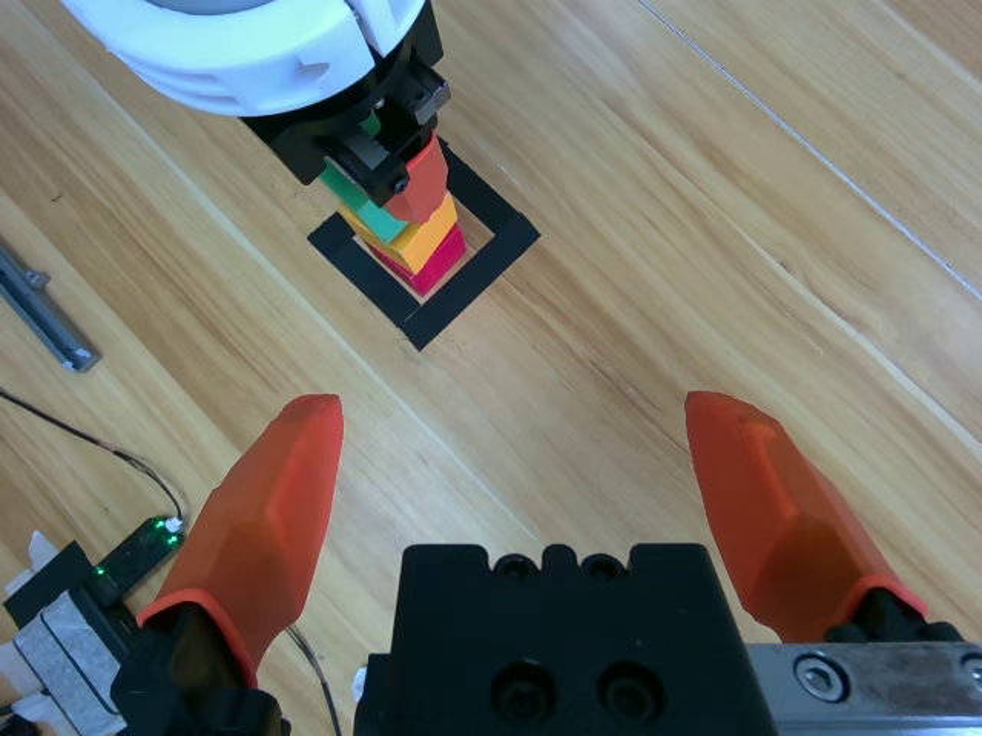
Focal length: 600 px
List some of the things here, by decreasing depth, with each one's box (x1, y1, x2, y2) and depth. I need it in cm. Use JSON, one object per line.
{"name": "black square tape outline", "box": [308, 140, 540, 350], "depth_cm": 36.7}
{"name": "gray metal bar", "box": [0, 241, 101, 371], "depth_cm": 36.3}
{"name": "red block", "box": [373, 224, 466, 296], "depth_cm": 33.8}
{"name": "orange block", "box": [339, 193, 457, 274], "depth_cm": 29.2}
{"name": "red block", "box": [385, 133, 448, 224], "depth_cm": 22.7}
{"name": "gray metal bar", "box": [747, 642, 982, 736], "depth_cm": 7.2}

